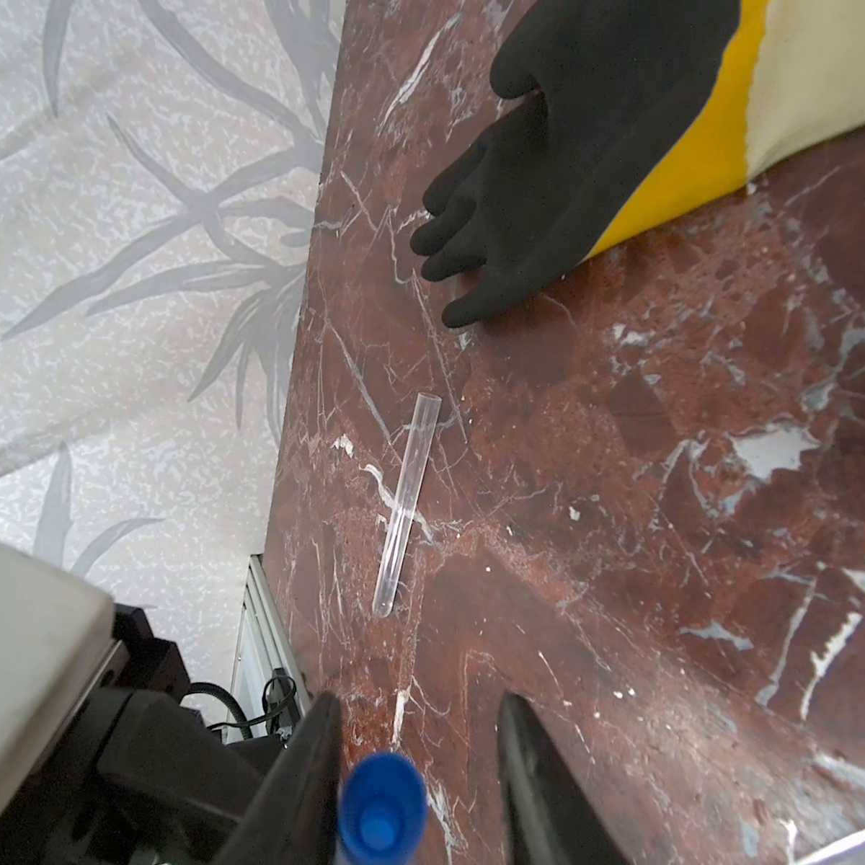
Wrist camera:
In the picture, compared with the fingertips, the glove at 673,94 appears higher.
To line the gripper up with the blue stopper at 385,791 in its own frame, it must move 0.3 cm down.
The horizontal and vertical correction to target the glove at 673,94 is 8.4 cm to the right and 11.0 cm up.
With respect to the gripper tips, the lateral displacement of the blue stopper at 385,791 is 0.6 cm to the left.
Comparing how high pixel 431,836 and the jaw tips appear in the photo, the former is lower.
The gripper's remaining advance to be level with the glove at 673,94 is 12.8 cm.
